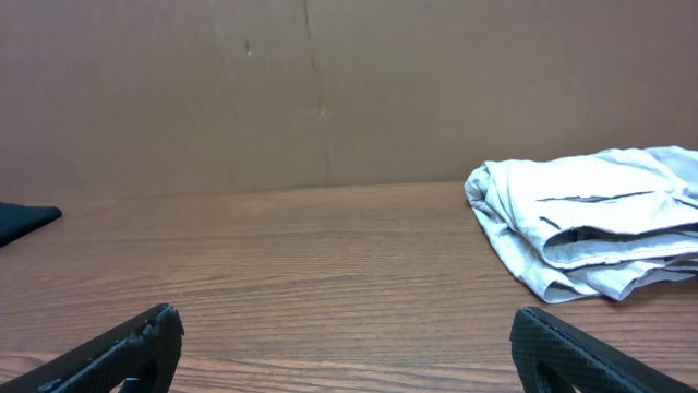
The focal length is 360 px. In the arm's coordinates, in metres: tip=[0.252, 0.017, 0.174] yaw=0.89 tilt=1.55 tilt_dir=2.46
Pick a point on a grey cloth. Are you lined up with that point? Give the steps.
Grey cloth: at (587, 217)
Spot straight below the gripper: below the picture
Offset right in the picture ≈ 0.236 m
Offset up in the picture ≈ 0.249 m
Picture right, in the arm's axes = (cos(yaw), sin(yaw)) = (cos(0.89), sin(0.89)) = (0.629, 0.777)
Picture up, in the arm's axes = (-sin(yaw), cos(yaw)) = (-0.777, 0.629)
Move = offset right × picture right + offset up × picture up = 0.236 × (0.629, 0.777) + 0.249 × (-0.777, 0.629) = (-0.045, 0.340) m
Target = tip + move = (0.252, 0.017) + (-0.045, 0.340) = (0.207, 0.357) m
Distance to move = √((-0.045)² + 0.340²) = 0.343 m
Lined up (within 0.02 m)? 0.343 ≥ 0.02, so no
